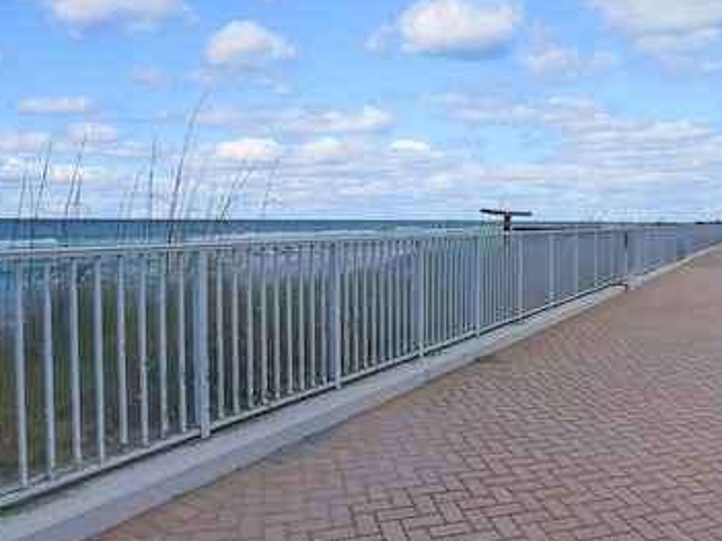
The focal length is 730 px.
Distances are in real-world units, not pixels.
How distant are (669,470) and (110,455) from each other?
3.09 metres

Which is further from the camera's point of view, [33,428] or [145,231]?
[145,231]

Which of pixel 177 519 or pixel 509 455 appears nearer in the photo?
pixel 177 519

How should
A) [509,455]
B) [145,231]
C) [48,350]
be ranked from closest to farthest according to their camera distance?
[48,350]
[509,455]
[145,231]

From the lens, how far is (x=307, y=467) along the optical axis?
439 centimetres

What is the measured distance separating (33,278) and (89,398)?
650 mm

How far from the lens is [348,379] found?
5825 mm

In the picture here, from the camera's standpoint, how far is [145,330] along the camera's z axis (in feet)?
13.6

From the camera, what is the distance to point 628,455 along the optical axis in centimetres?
441

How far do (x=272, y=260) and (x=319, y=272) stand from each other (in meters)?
0.51

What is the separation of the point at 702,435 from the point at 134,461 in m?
3.56

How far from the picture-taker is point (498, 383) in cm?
634

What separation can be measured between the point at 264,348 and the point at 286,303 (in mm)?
343

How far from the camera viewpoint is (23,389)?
3.59 m

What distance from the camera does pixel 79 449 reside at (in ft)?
12.7

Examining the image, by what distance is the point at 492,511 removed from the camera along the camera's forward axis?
3672mm

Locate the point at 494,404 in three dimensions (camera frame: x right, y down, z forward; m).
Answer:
(1.06, 1.05, 5.70)

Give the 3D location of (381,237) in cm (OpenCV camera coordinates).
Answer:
(18, -27, 599)

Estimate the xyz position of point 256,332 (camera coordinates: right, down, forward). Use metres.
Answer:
(-0.66, 0.40, 4.94)

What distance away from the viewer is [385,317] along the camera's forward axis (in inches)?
246

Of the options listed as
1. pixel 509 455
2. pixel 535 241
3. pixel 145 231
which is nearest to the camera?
pixel 509 455

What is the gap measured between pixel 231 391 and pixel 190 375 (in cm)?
38

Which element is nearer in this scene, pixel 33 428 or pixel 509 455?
pixel 33 428
